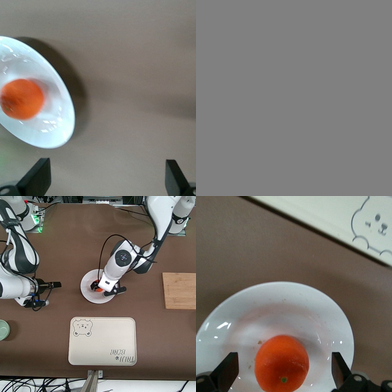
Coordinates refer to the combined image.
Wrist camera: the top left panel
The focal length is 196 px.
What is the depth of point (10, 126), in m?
0.403
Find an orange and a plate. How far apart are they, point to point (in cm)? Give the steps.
Orange: pixel (21, 99), depth ≈ 32.5 cm
Plate: pixel (56, 119), depth ≈ 36.3 cm
Gap across the image ≈ 6.0 cm
Depth gap = 36.3 − 32.5 = 3.8 cm
Distance = √(gap across the image² + depth gap²) = √(6.0² + 3.8²) = 7.1 cm
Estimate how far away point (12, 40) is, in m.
0.294
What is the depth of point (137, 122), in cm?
31.2
